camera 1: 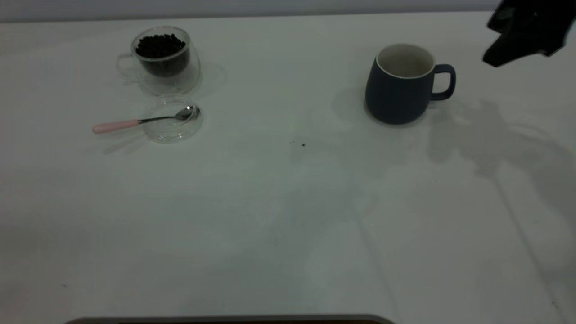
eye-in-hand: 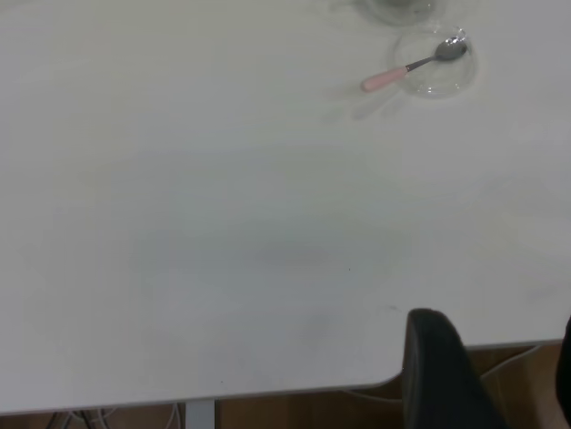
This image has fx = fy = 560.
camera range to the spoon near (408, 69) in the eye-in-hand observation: 22.9 in.
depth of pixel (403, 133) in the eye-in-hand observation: 21.8 in.
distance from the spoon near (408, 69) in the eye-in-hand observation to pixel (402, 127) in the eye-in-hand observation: 2.7 in.
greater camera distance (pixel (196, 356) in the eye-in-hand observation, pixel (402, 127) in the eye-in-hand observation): Pixel (402, 127) in the eye-in-hand observation.
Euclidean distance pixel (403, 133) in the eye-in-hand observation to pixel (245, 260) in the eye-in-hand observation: 8.0 in.
